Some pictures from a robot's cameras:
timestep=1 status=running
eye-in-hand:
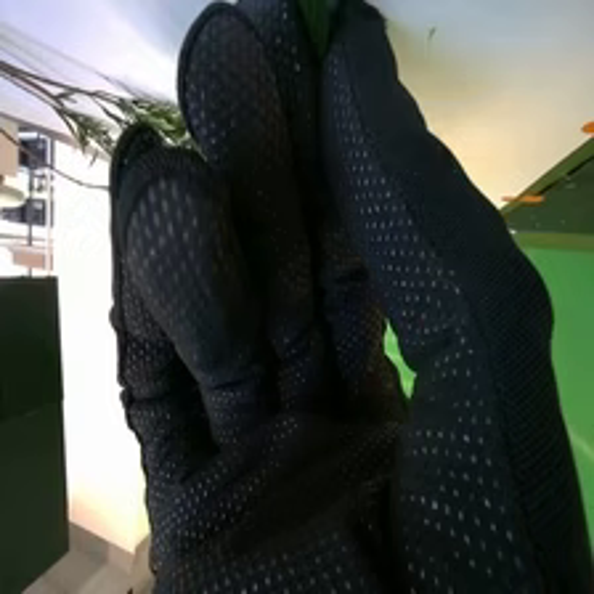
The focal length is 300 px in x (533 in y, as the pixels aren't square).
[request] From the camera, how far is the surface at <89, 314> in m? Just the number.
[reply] 2.60
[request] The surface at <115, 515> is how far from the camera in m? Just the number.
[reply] 2.56
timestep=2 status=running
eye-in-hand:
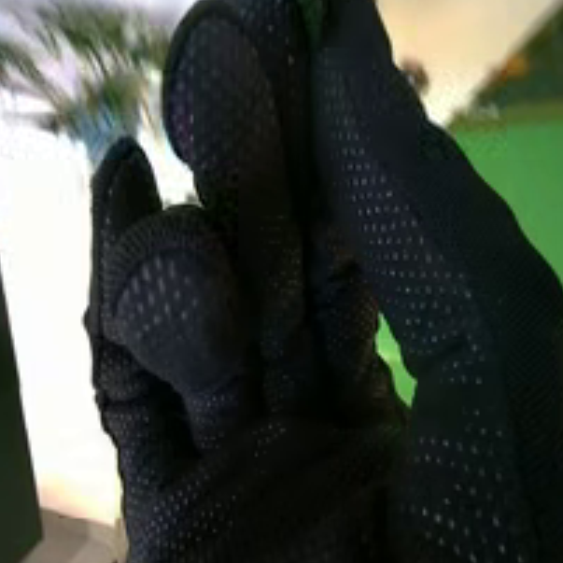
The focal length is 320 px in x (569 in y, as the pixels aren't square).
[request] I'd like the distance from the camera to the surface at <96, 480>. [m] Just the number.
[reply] 2.59
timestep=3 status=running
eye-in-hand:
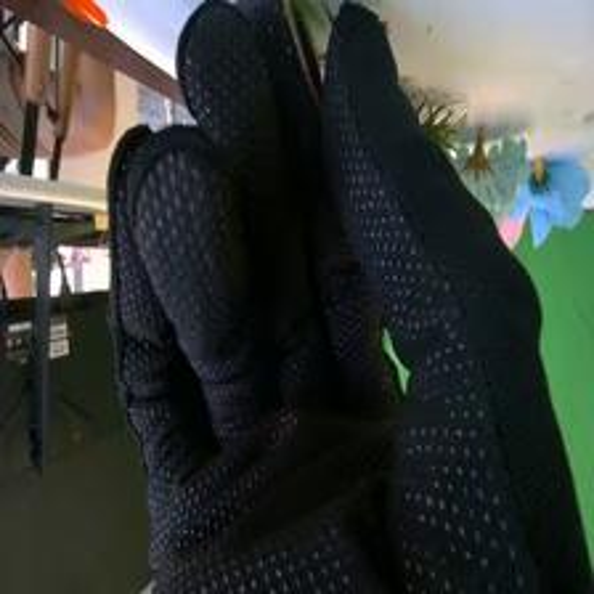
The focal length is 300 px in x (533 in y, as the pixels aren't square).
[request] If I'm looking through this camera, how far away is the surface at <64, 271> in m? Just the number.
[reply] 0.52
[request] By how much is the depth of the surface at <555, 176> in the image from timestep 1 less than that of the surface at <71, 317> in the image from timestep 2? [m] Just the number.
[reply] 2.34
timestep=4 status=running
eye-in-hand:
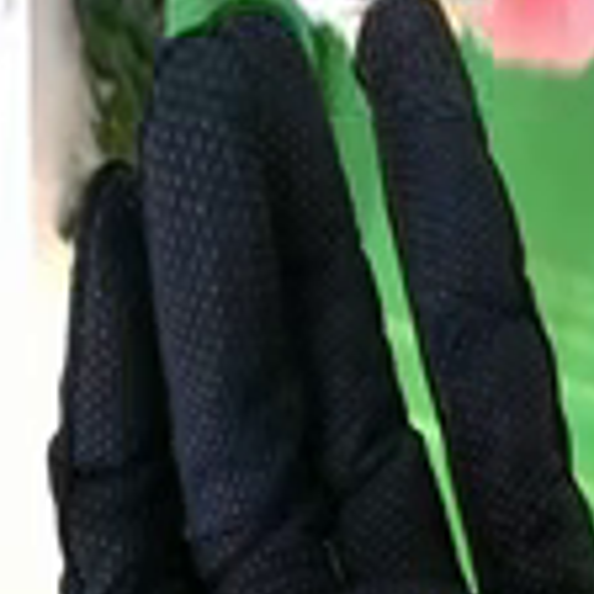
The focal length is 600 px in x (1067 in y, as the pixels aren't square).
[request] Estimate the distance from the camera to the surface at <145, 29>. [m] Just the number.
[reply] 2.61
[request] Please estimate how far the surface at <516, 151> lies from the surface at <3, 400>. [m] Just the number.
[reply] 2.44
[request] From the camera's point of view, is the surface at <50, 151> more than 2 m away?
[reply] Yes.
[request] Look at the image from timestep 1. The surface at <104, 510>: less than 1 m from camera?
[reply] No.
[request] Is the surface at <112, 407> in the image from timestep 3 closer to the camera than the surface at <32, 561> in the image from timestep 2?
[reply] Yes.
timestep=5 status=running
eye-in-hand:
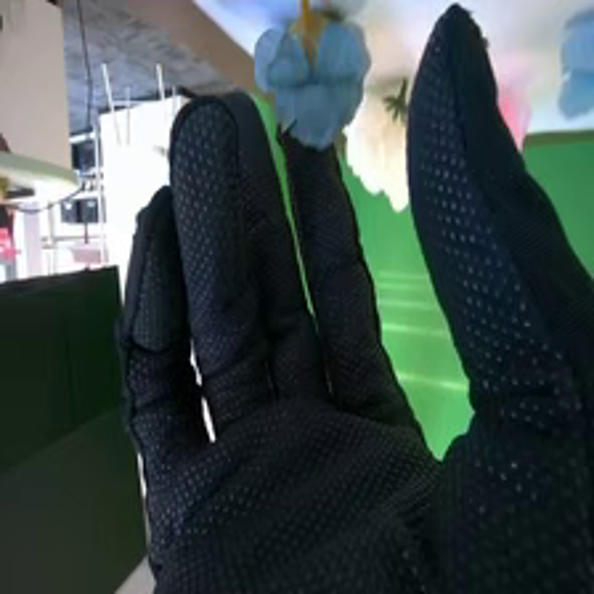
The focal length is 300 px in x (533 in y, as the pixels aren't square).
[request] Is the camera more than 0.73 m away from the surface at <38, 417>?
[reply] No.
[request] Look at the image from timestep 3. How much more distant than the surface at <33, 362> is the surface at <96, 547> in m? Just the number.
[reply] 0.07
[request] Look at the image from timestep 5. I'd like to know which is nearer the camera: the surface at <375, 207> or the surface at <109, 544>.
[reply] surface at <109, 544>
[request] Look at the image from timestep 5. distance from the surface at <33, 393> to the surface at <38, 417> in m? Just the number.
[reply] 0.02
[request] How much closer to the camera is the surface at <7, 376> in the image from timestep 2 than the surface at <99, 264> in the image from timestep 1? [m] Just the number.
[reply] 1.98
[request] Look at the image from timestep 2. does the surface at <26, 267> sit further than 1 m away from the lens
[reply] Yes.
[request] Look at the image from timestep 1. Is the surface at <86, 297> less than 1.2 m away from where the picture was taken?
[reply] No.
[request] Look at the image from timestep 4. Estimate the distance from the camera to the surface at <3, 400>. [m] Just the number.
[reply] 2.63
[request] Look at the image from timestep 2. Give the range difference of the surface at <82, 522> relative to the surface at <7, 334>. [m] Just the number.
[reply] 2.13
